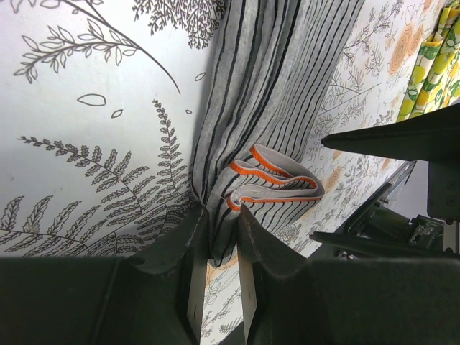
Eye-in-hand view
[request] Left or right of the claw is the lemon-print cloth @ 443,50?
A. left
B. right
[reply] B
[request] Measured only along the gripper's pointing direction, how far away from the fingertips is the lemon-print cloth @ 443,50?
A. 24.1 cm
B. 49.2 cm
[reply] A
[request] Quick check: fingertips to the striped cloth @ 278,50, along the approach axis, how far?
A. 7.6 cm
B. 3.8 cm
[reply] B
